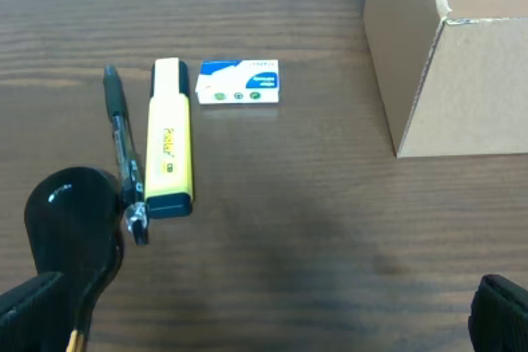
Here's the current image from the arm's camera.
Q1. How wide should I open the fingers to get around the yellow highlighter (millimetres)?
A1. 25 mm

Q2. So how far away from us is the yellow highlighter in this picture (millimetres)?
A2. 249 mm

